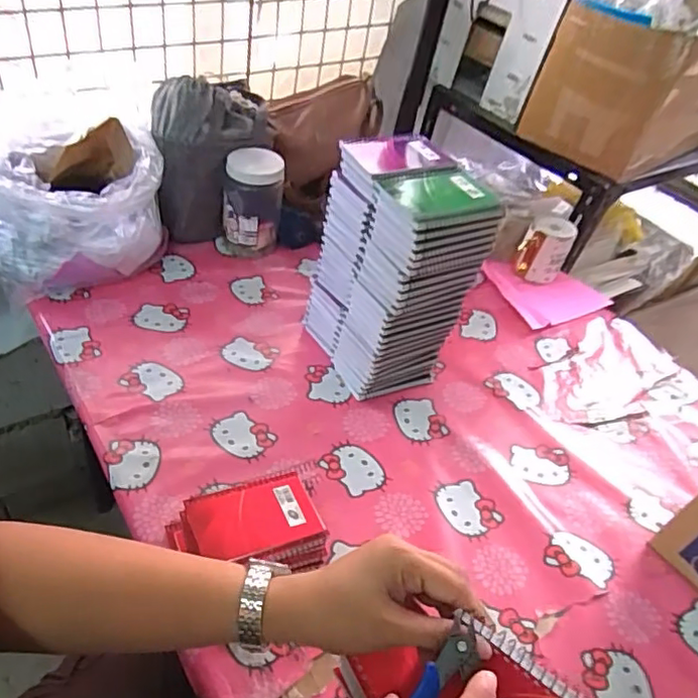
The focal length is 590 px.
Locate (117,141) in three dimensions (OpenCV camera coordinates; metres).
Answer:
(-0.377, -0.322, 0.976)

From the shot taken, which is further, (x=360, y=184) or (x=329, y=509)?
(x=360, y=184)

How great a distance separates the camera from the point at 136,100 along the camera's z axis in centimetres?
104.3

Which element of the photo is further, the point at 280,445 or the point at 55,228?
the point at 55,228

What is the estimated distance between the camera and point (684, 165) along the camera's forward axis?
1.287 meters

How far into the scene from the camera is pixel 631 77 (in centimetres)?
105.5

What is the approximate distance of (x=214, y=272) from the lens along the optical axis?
1.040m

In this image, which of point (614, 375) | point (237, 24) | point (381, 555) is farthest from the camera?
point (237, 24)

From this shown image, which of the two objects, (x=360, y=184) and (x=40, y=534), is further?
(x=360, y=184)

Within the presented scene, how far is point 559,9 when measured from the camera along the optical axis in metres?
1.189

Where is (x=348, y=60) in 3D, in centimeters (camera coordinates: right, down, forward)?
(-1.6, -55.3, 130.4)

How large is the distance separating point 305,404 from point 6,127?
638 mm

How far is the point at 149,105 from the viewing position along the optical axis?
3.438ft

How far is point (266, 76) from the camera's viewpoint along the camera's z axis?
1.234 m

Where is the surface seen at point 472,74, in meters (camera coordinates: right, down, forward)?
(0.239, -0.548, 1.400)

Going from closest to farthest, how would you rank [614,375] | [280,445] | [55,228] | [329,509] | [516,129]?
[329,509]
[280,445]
[55,228]
[614,375]
[516,129]

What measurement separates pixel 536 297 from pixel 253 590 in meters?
0.917

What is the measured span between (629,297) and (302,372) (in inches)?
35.37

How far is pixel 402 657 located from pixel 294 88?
45.18 inches

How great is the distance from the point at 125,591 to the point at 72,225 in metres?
0.718

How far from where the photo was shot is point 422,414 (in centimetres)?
86.7

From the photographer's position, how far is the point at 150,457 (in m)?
0.713

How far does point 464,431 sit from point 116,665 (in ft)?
1.805
